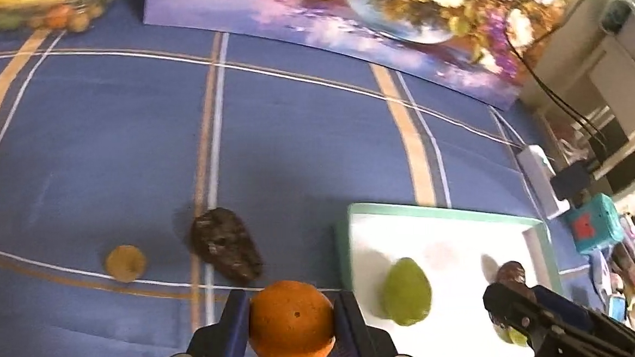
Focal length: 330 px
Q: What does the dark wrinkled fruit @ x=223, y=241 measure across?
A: 3.6 centimeters
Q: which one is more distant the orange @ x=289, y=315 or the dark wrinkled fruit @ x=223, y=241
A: the dark wrinkled fruit
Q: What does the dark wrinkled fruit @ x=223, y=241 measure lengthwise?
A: 5.3 centimeters
